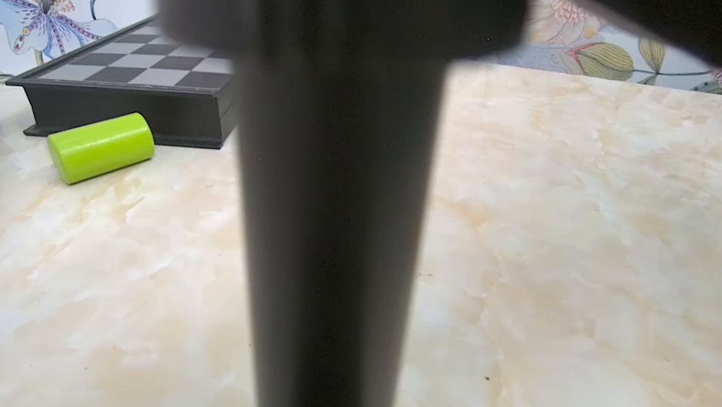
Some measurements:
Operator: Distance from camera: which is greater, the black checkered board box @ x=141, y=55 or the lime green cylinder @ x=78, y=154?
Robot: black checkered board box
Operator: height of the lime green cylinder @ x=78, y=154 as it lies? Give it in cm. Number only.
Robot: 2.9
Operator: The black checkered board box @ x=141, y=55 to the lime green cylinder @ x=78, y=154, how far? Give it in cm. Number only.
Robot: 14.7
